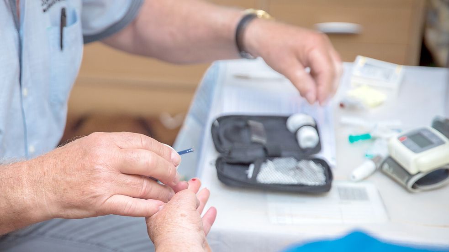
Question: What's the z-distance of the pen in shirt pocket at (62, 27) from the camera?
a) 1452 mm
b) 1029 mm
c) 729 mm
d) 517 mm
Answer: b

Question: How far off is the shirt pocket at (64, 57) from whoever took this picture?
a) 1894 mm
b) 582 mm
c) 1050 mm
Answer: c

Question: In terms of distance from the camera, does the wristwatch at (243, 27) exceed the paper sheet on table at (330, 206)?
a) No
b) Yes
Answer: b

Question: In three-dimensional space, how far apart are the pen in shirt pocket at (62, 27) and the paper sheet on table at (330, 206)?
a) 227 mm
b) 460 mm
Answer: b

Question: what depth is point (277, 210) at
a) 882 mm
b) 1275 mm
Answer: a

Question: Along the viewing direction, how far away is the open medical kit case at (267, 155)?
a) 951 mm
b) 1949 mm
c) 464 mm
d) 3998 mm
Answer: a

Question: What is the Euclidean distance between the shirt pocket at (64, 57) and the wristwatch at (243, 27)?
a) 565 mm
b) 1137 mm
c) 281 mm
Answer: c

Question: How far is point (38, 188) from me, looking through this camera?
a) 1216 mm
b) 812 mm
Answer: b

